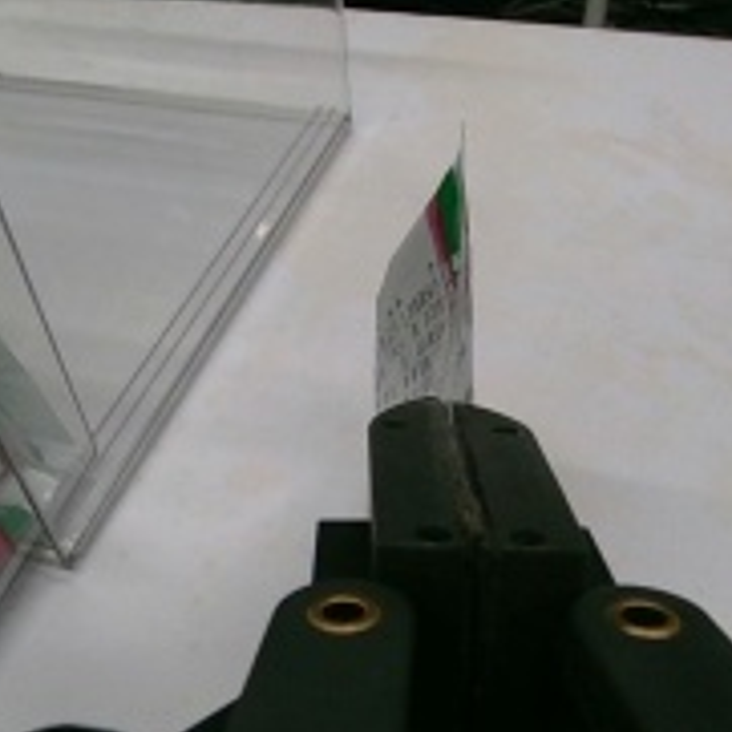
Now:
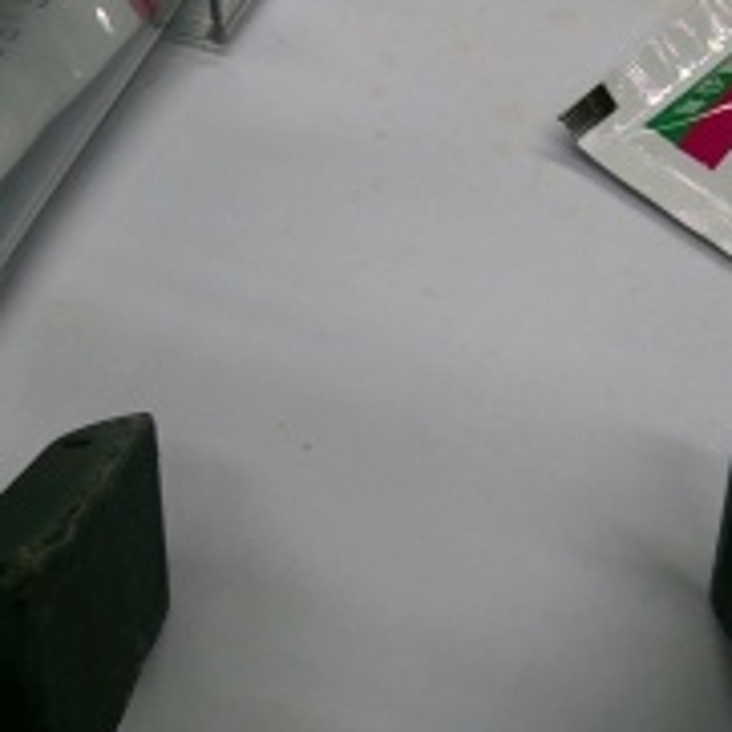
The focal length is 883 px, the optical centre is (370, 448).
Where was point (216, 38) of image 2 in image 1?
[65, 563]
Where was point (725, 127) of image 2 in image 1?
hidden
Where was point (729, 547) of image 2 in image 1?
on the gripper
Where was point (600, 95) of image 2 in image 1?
hidden
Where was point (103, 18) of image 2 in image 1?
out of view
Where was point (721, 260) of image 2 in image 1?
out of view
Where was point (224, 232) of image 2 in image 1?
out of view
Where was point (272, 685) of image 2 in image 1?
out of view
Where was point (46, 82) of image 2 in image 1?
out of view
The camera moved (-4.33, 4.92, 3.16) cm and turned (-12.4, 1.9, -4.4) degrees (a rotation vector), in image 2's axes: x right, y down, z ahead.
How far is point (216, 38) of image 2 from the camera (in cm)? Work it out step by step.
Same point in image 1: (65, 563)
Lens distortion: small
With the camera's turn undone = (65, 563) rotated by (12.4, -1.9, 4.4) degrees = (32, 346)
Parallax in y = 346 − 38 = 308 px
Pixels from centre = 346 − 448 = -102 px
Depth = (focal length × move down − pixels from centre × move ahead) / parallax = (883 × 4.92 − (-102) × 3.16) / 308 = (4344.36 − (-322.32)) / 308 = 4666.68 / 308 = 15.2 cm
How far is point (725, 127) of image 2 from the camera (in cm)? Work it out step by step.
Same point in image 1: hidden, so can't triangulate
Depth ≈ 14.5 cm
